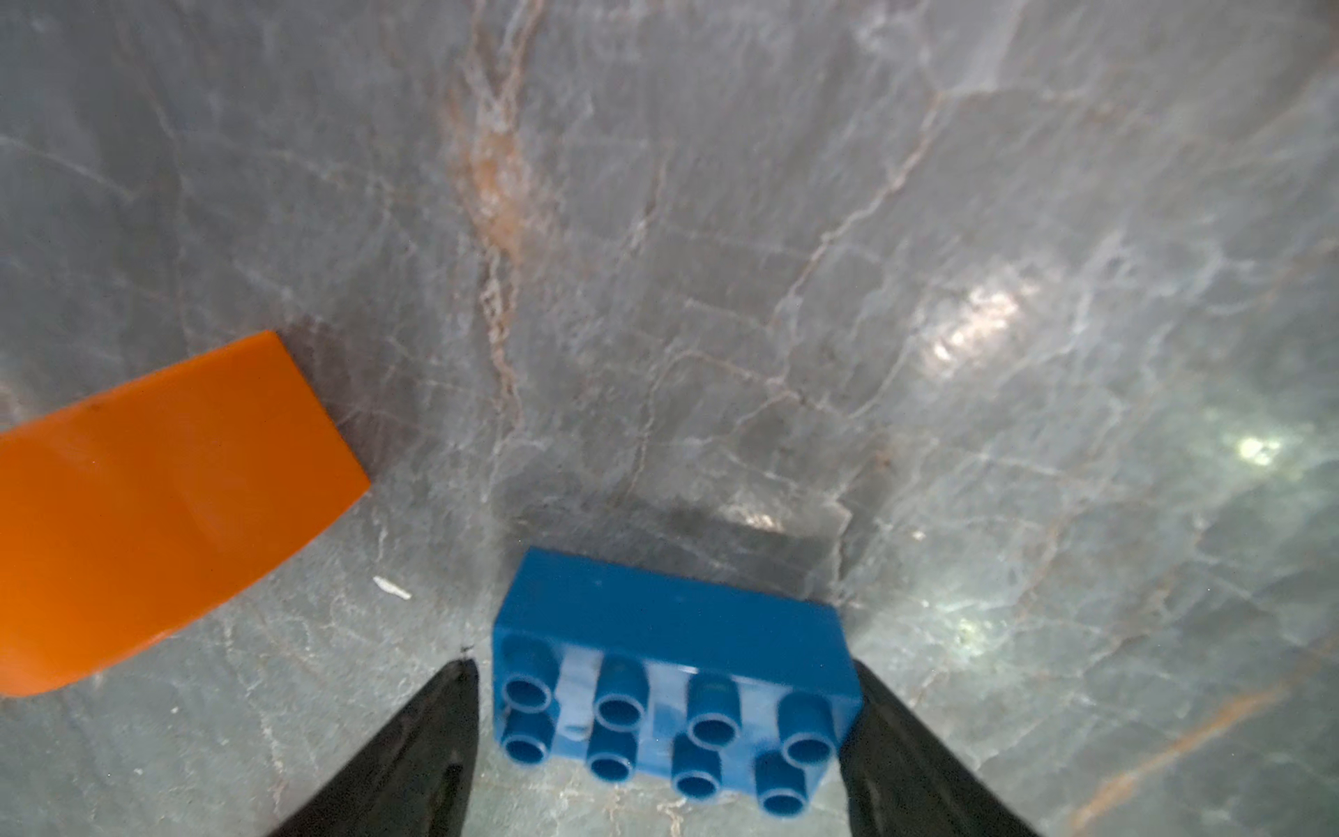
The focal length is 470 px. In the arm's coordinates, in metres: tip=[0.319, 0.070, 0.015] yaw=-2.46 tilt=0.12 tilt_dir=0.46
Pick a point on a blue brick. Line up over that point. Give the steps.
Blue brick: at (673, 622)
Spot straight below the gripper: (659, 685)
Gap right in the picture ≈ 0.003 m
Gap up in the picture ≈ 0.020 m
Picture right, in the arm's axes = (cos(yaw), sin(yaw)) = (cos(-2.46), sin(-2.46)) = (-0.777, -0.630)
Picture up, in the arm's axes = (-sin(yaw), cos(yaw)) = (0.630, -0.777)
Move = gap right · picture right + gap up · picture up = 0.003 · (-0.777, -0.630) + 0.020 · (0.630, -0.777) = (0.010, -0.017) m
Goal = tip + move = (0.319, 0.070) + (0.010, -0.017) = (0.329, 0.053) m
Length of the move = √(0.010² + (-0.017)²) = 0.01972 m
Lined up before the move (within 0.02 m)? 0.01972 < 0.02, so yes
